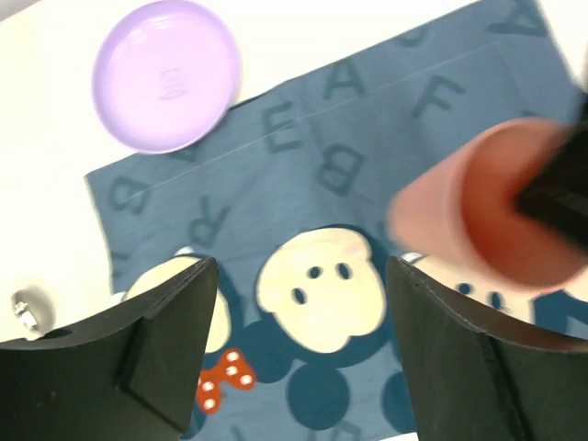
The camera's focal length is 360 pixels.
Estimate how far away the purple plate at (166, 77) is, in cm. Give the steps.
Physical size ≈ 20.0 cm
Edges: (109, 131), (220, 20)
Apparent size = √((220 - 109)² + (131 - 20)²) = 157 px
Depth = focal length · physical size / apparent size = 360 · 20.0 / 157 = 45.9 cm
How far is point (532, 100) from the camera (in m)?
0.38
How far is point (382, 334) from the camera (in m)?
0.39
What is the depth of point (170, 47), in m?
0.47
